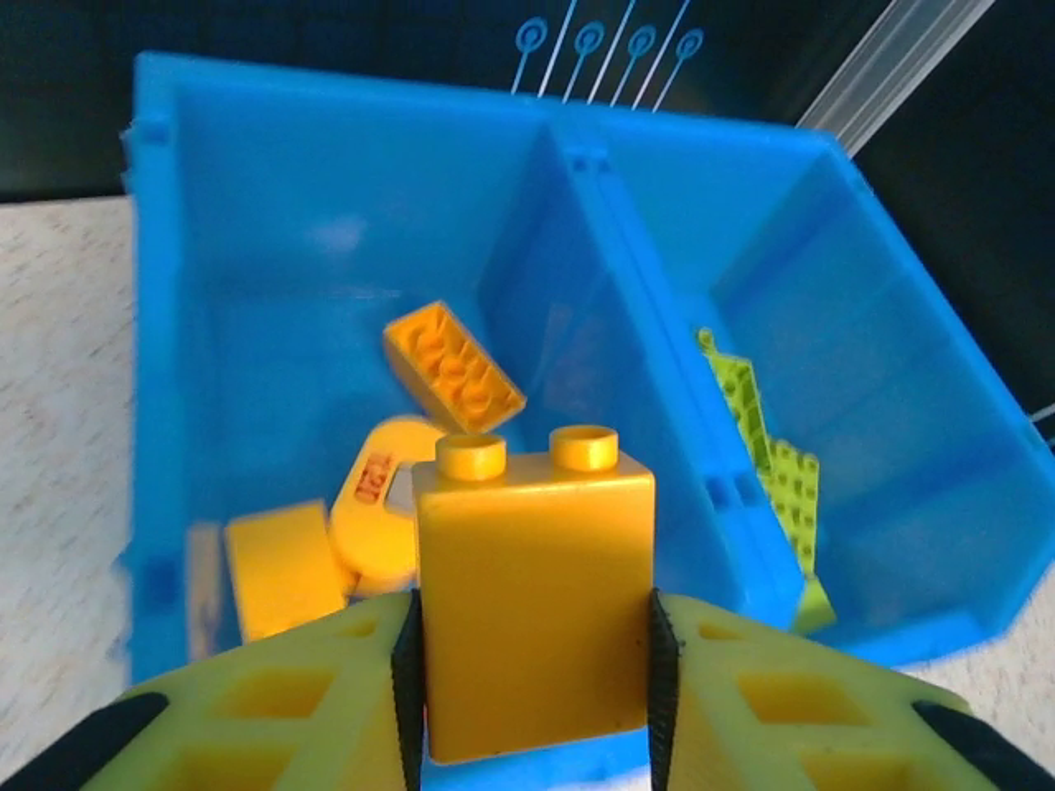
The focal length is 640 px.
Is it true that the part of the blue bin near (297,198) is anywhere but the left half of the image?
no

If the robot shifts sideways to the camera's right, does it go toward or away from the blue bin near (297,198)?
away from

